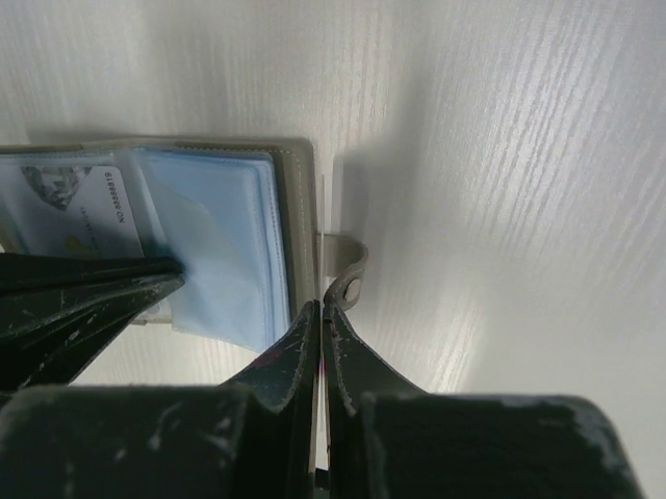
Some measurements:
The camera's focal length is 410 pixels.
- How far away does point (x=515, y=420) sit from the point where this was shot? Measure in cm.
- About 3.2 centimeters.
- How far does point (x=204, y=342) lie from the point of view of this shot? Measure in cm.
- About 23.7 centimeters.
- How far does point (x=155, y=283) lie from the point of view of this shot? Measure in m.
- About 0.187 meters.
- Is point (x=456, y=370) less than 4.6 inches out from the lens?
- Nope.
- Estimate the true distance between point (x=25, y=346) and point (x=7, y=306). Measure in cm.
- About 3.4 centimeters.
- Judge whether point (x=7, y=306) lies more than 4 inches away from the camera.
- Yep.
